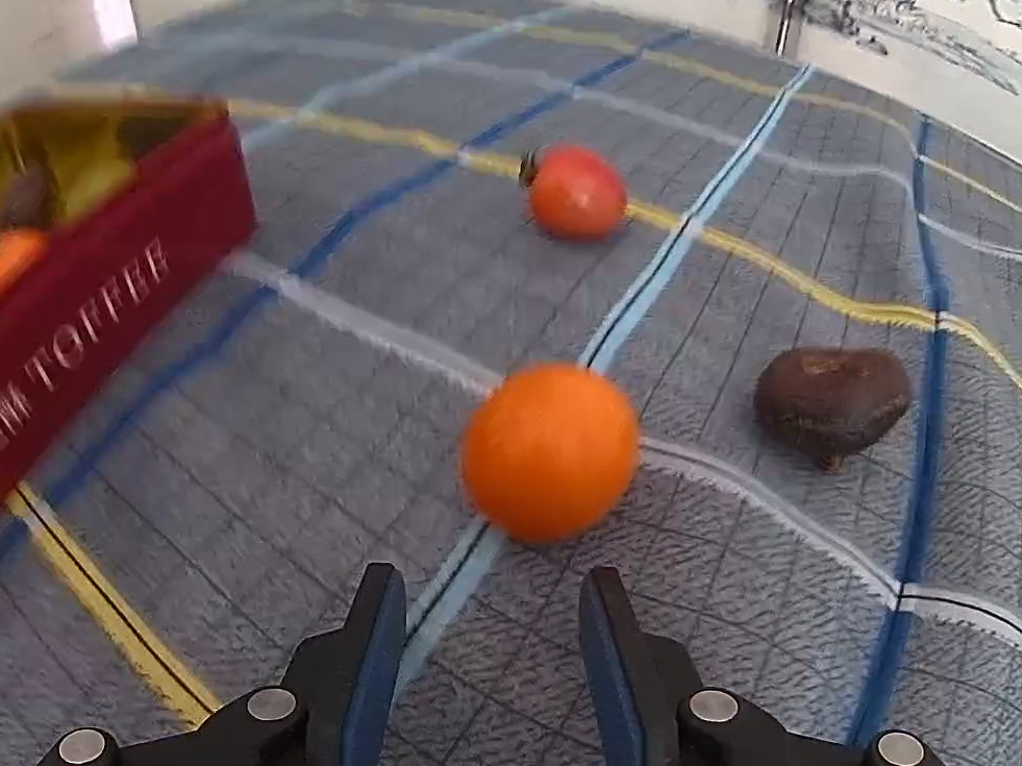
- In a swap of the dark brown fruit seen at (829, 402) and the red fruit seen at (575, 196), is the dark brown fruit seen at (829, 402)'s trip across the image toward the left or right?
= left
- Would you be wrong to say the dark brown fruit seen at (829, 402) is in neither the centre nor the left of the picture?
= no
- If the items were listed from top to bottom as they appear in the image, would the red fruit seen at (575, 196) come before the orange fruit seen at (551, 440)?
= yes
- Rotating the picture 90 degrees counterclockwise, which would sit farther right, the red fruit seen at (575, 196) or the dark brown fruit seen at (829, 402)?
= the dark brown fruit
